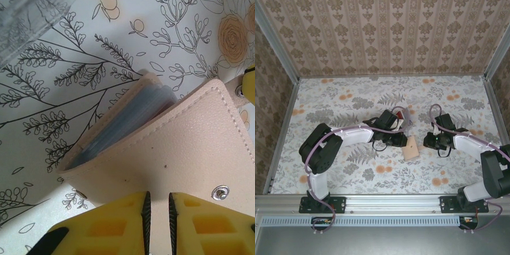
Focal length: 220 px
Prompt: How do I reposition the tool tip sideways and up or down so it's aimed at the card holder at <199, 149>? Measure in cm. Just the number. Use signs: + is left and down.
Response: [-1.7, -1.9]

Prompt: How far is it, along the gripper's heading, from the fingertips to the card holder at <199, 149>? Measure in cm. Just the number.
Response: 1.1

